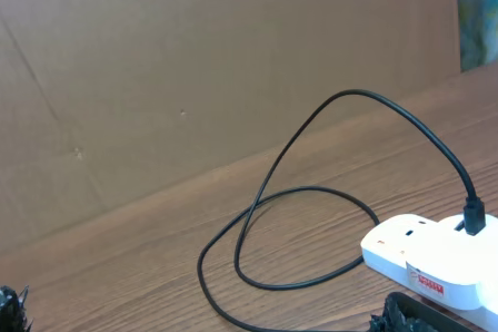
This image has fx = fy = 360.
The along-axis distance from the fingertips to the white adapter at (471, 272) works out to 4.5 in.
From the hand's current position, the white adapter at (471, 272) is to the right.
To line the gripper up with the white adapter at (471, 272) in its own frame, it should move 6.8 in to the right and 3.2 in down.
